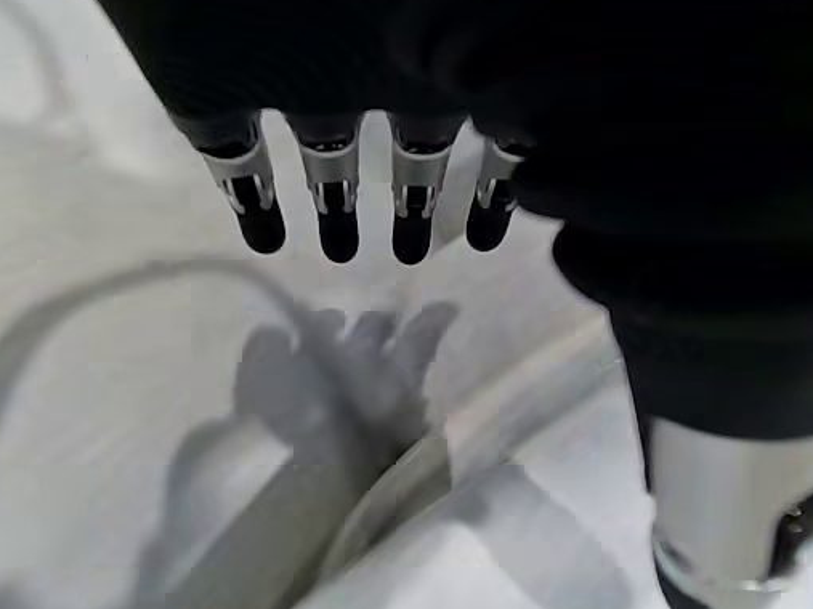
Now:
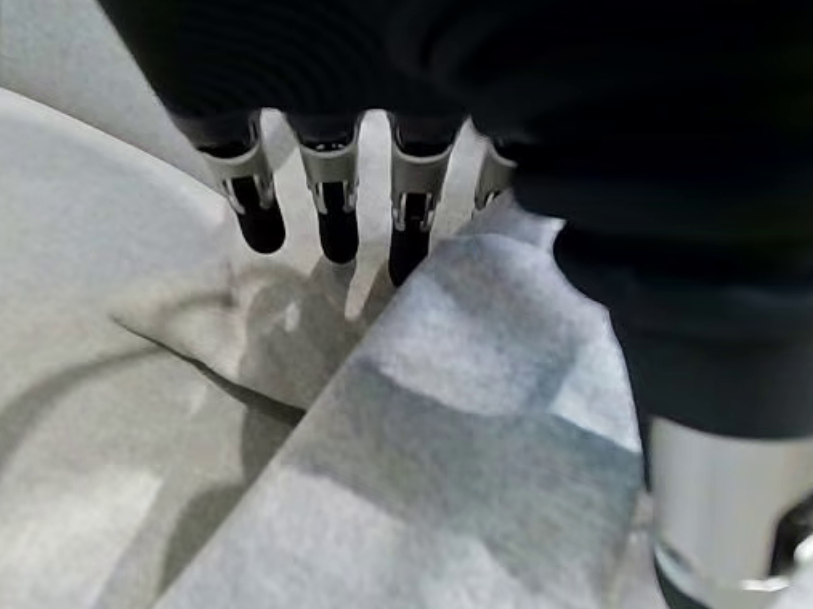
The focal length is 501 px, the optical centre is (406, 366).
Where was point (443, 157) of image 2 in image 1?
on the gripper
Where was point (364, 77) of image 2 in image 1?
on the gripper
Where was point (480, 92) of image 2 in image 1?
on the gripper
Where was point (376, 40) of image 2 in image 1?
on the gripper
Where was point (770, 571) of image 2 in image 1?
on the gripper
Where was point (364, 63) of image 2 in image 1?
on the gripper
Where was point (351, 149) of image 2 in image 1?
on the gripper
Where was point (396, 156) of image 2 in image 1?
on the gripper
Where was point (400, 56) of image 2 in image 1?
on the gripper
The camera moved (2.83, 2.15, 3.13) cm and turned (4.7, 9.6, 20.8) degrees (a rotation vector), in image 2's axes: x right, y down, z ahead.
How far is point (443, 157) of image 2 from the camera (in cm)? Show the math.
Same point in image 1: it moves with the camera, so can't triangulate
Depth ≈ 13.8 cm
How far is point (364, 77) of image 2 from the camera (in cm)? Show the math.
Same point in image 1: it moves with the camera, so can't triangulate
Depth ≈ 7.5 cm
